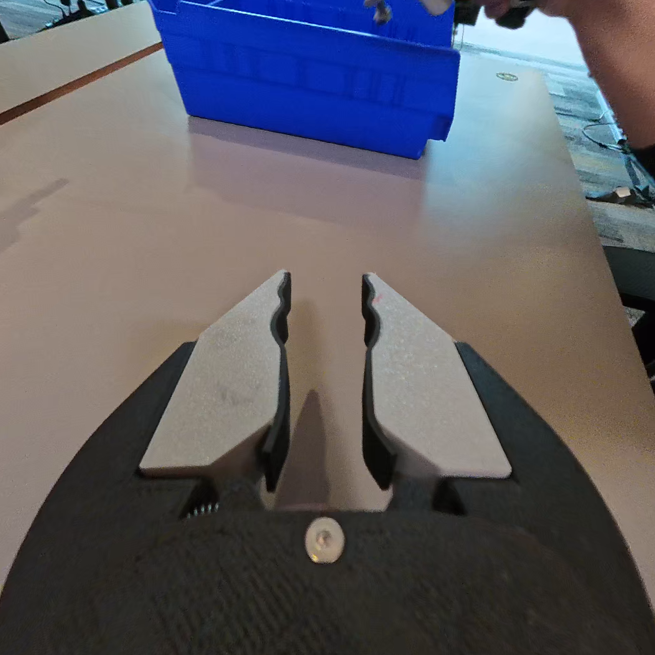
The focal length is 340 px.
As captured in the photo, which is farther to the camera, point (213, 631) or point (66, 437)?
point (66, 437)

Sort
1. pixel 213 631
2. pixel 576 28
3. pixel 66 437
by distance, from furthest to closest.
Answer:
pixel 576 28
pixel 66 437
pixel 213 631

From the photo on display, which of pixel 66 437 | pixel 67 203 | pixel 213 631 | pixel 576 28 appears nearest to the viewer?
pixel 213 631

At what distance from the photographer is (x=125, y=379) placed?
0.188 meters

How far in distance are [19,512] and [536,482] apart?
0.199m

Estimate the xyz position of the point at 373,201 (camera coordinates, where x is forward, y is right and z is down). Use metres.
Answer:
(0.302, 0.042, -0.118)

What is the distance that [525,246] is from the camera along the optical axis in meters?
0.284

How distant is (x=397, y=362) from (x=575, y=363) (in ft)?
0.640

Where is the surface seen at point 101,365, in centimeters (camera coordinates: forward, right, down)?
(19.2, -12.7, 2.0)

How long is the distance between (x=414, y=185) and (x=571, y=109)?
3.201m

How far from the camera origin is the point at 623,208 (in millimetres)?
1748

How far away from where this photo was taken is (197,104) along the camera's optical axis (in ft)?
1.141

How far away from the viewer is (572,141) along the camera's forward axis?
214.6 cm

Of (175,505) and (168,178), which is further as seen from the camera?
(168,178)

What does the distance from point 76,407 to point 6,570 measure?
66mm

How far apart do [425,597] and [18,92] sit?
56.1cm

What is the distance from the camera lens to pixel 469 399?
78 mm

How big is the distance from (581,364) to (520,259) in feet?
0.318

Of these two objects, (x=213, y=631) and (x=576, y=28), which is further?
(x=576, y=28)

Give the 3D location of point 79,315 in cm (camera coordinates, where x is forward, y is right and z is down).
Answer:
(20.8, -15.4, -0.9)

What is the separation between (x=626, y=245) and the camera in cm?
155.0

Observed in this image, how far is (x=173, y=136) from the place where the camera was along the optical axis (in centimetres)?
33.6

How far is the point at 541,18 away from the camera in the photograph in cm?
402.0
